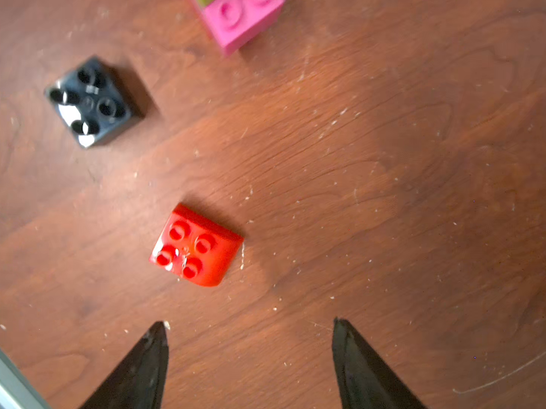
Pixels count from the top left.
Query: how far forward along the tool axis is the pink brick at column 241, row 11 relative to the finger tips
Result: The remaining forward travel before the fingers are even with the pink brick at column 241, row 11 is 65 mm.
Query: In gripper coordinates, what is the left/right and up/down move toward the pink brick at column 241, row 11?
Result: The sideways and vertical offset from the gripper's axis to the pink brick at column 241, row 11 is 6 mm left and 104 mm up.
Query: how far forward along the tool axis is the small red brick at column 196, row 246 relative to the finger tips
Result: The remaining forward travel before the fingers are even with the small red brick at column 196, row 246 is 56 mm.
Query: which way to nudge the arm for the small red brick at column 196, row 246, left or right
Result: To center on the small red brick at column 196, row 246, the arm must translate left.
